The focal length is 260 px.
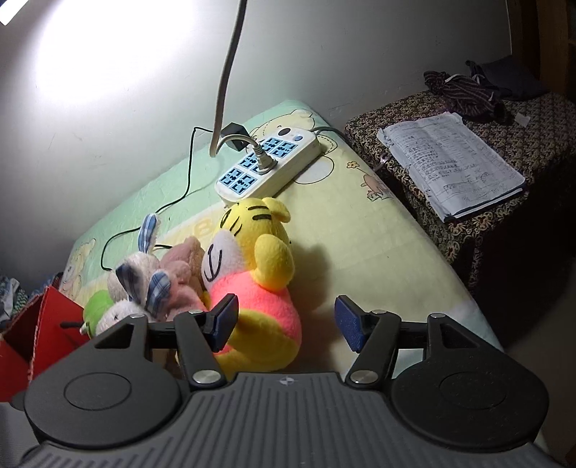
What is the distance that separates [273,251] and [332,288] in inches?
3.56

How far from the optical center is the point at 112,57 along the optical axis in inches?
15.45

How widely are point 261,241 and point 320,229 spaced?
0.122 m

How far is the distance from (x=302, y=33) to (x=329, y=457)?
669 millimetres

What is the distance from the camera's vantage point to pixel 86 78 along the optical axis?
0.396 m

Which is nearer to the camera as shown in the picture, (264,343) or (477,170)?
(264,343)

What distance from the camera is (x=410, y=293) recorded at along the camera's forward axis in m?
0.225

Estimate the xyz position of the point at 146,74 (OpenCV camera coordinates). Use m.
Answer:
(-0.311, -0.348, 0.452)

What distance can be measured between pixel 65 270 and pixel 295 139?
2.309ft

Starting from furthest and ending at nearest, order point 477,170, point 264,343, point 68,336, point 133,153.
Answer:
point 133,153 → point 477,170 → point 68,336 → point 264,343

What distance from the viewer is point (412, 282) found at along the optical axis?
0.231m

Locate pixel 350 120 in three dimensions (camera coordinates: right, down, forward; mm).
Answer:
(168, -304, 666)

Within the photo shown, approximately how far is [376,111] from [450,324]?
0.706 metres

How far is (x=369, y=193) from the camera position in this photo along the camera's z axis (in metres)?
0.319

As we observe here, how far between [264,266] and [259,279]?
12 millimetres

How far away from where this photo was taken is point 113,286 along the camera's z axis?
254 millimetres

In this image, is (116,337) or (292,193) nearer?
(116,337)

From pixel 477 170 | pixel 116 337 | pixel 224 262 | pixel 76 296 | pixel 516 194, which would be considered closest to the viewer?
pixel 116 337

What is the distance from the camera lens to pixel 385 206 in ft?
0.978

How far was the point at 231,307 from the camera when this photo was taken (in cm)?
12.0

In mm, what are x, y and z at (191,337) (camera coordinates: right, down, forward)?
(-30, 32, 74)

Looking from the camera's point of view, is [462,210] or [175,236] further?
[175,236]

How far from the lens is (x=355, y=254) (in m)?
0.275
